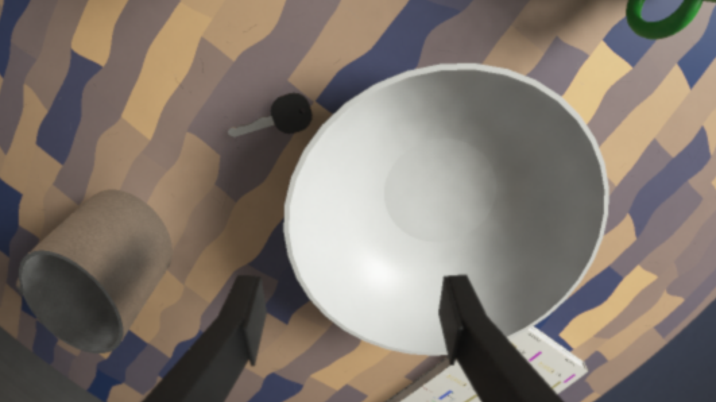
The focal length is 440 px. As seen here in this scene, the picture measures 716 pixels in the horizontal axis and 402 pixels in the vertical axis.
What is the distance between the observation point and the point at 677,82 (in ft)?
0.82

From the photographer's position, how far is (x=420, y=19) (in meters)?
0.24

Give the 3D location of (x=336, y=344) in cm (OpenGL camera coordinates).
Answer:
(-1.8, -12.4, -36.4)

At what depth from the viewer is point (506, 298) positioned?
0.964 feet

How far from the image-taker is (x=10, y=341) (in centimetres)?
43.2

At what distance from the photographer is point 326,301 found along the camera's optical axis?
10.77 inches

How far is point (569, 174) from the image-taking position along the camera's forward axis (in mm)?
253

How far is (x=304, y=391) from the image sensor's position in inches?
15.57

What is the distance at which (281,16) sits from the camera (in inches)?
9.72

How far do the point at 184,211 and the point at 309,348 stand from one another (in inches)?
6.32

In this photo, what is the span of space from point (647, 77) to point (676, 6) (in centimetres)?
5.8

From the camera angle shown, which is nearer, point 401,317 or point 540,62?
point 540,62

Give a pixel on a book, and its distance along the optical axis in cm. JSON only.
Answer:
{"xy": [457, 399], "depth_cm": 37.7}

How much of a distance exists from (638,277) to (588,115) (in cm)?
16.5

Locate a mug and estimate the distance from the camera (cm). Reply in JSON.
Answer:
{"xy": [108, 255], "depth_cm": 24.9}

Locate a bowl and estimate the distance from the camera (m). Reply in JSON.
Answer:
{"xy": [445, 204], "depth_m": 0.296}

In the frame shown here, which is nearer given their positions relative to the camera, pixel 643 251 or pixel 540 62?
pixel 540 62

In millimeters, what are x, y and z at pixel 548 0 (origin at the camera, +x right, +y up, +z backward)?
(119, 124, -235)

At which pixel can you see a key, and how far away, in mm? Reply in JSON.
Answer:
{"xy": [281, 116], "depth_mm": 272}

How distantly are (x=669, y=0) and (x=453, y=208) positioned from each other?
217mm
